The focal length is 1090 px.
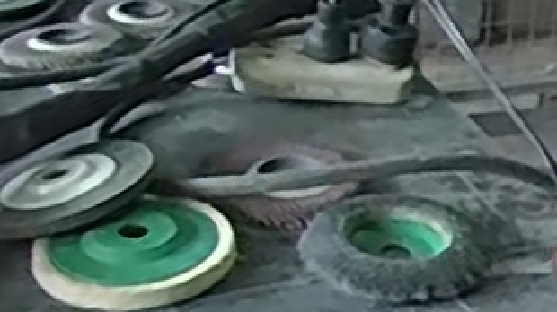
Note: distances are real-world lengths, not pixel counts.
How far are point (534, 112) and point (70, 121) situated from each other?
191.8 centimetres

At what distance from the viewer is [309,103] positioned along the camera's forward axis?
71.0 centimetres

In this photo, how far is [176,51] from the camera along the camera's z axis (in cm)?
67.3

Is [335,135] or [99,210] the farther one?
[335,135]

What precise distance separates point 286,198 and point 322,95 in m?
0.14

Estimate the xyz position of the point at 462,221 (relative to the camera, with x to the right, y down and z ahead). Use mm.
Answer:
(95, 34, 558)

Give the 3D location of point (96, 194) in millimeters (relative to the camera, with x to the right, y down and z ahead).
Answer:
(-91, 19, 551)

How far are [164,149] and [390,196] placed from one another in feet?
0.48

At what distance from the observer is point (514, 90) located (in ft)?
7.74

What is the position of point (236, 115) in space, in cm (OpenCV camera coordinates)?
(-2.7, -2.6, 70.4)

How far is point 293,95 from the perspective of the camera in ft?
2.34

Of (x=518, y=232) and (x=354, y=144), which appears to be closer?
(x=518, y=232)

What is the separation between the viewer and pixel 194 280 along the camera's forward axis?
0.51 meters

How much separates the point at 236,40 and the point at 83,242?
0.763 feet

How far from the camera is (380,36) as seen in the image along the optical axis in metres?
0.71

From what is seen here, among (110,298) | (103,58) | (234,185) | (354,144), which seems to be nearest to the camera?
(110,298)

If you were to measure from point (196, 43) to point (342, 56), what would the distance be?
10.0cm

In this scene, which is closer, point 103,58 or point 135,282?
point 135,282

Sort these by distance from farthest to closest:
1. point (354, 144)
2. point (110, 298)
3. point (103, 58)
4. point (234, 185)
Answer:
point (103, 58)
point (354, 144)
point (234, 185)
point (110, 298)

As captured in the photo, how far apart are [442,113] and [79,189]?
26.8 centimetres

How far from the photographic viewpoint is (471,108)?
2294 millimetres

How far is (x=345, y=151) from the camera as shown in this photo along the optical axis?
661 millimetres

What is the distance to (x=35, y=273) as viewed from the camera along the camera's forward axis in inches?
20.82
